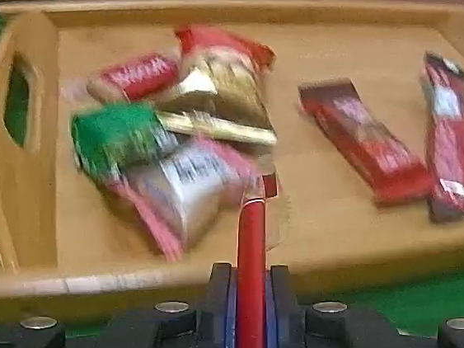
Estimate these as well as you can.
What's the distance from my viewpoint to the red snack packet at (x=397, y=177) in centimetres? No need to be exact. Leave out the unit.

29

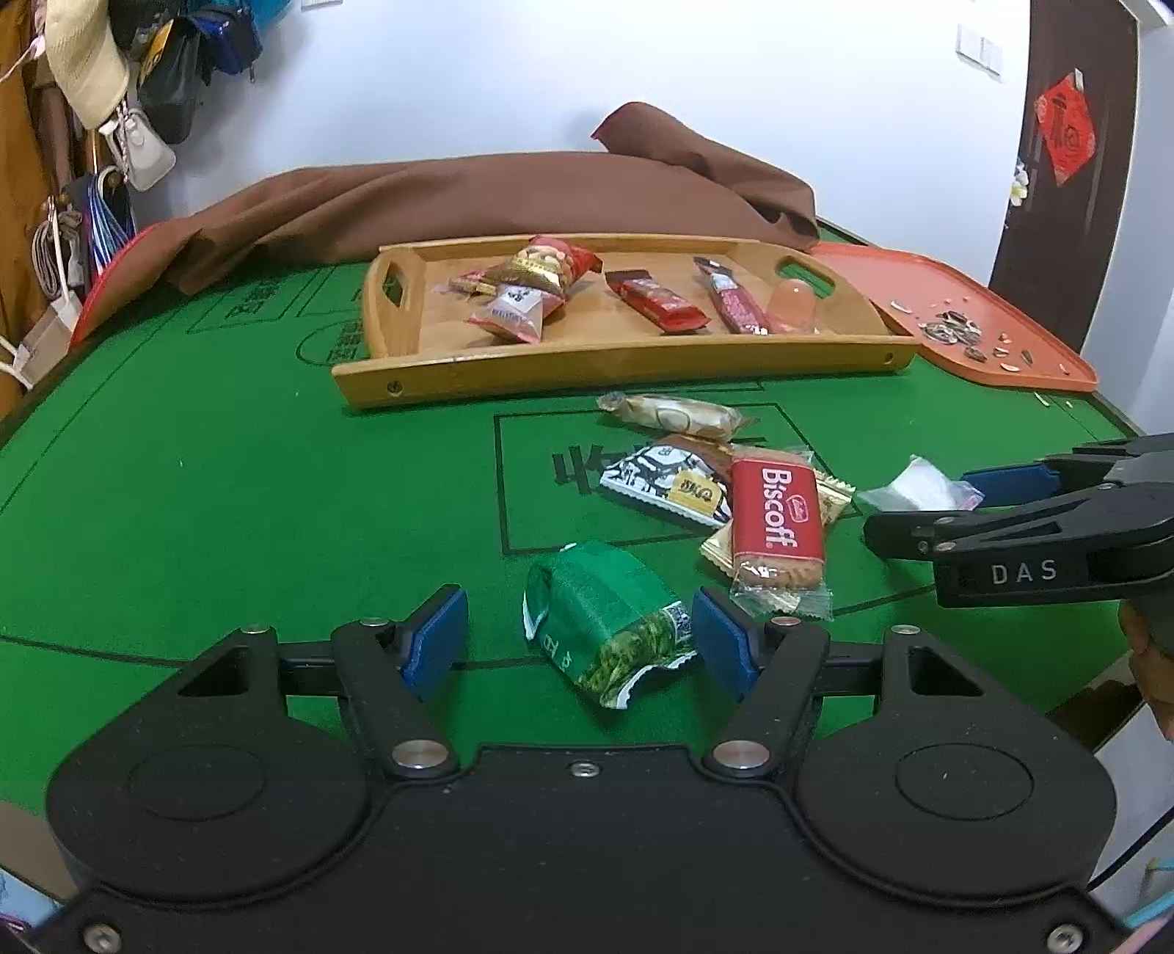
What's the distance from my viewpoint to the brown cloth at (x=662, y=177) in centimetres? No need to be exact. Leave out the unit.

60

